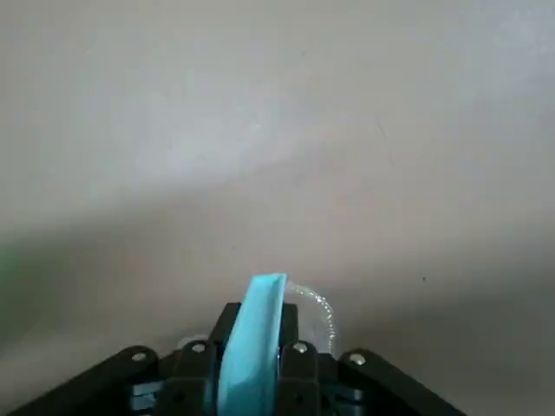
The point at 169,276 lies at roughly forty-three centimetres from the camera.
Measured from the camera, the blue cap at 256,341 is twelve centimetres away.
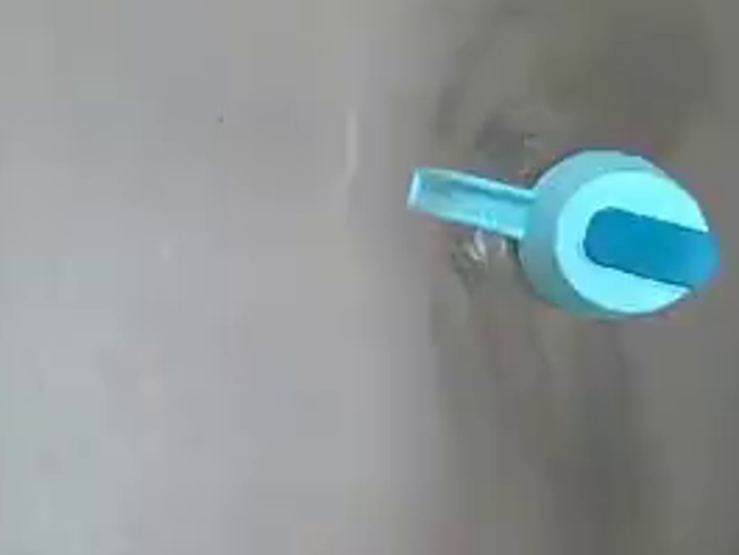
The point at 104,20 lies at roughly fifty-eight centimetres from the camera.
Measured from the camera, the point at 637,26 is sixty centimetres away.
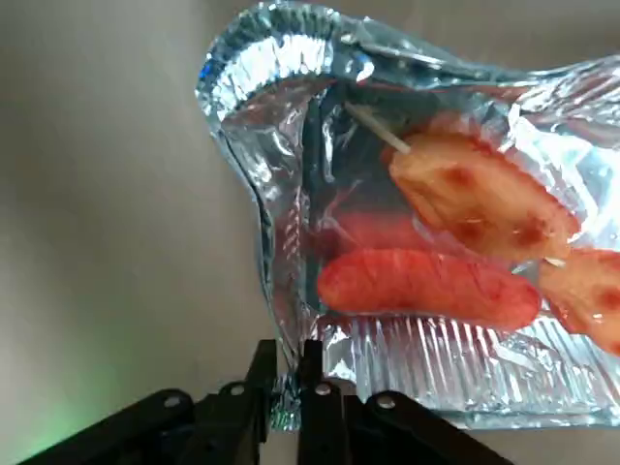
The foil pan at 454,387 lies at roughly seventeen centimetres from the camera.
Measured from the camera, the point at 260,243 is fifteen centimetres away.
